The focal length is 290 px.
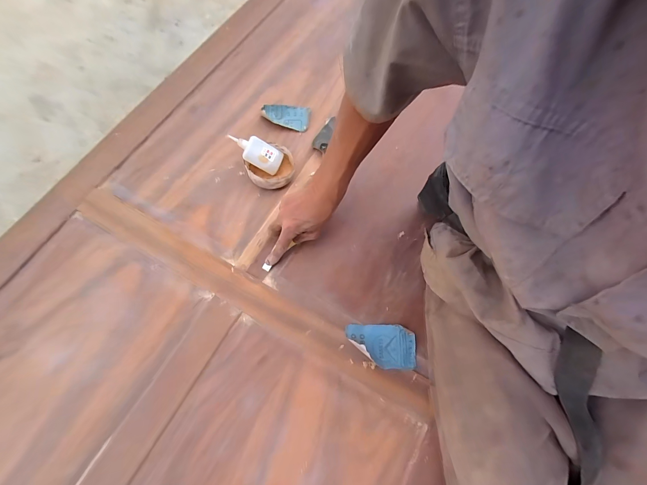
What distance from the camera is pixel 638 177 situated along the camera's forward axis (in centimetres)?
14.8

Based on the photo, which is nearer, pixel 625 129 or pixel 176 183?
pixel 625 129

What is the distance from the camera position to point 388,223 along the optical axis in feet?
1.820

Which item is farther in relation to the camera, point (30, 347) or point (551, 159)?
point (30, 347)

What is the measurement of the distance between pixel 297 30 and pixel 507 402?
0.884 m

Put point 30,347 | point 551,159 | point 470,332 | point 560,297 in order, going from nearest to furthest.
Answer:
point 551,159
point 560,297
point 470,332
point 30,347

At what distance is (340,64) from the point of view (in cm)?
68.9

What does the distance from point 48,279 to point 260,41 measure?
701mm

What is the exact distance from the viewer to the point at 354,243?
0.532m

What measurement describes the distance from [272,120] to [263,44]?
250 mm

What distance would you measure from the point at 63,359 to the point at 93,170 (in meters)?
0.386

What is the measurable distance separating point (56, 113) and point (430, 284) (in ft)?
5.965

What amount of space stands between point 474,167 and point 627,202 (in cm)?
8.2

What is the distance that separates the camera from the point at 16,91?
1467 mm

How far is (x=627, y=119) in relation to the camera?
0.155m

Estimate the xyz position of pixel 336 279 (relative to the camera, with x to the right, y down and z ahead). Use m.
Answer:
(0.022, 0.064, 0.509)

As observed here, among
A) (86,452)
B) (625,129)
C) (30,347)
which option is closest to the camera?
(625,129)

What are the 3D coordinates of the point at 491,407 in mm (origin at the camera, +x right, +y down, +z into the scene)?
(189, 186, 328)

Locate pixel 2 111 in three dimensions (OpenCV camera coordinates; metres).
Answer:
(-1.520, -0.622, 1.378)

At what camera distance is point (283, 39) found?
0.732 metres

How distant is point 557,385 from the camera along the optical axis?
0.328 m

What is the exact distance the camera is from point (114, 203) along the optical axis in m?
0.587

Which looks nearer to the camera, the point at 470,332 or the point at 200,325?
the point at 470,332
